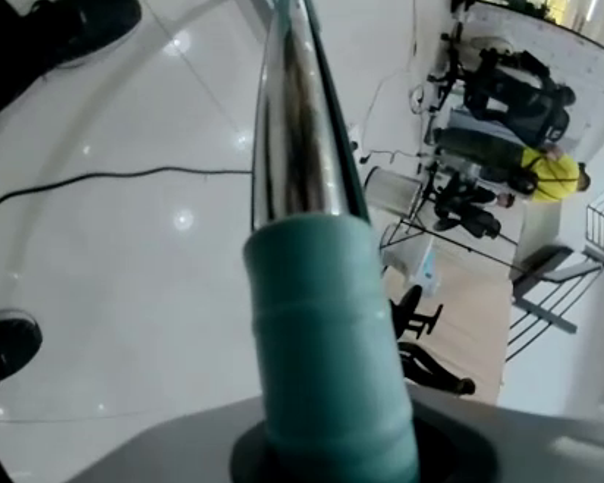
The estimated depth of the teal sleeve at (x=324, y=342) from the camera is 0.052 meters.
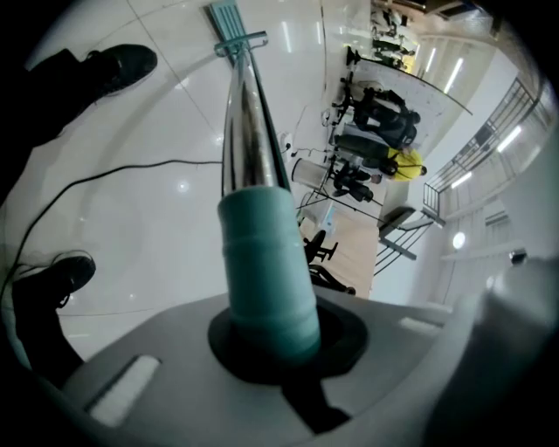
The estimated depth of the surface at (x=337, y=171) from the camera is 2.608 meters.
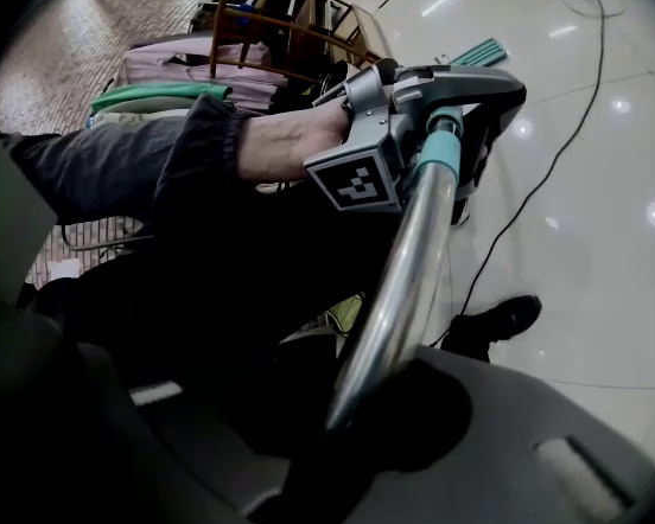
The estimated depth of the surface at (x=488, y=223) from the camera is 0.395 meters.
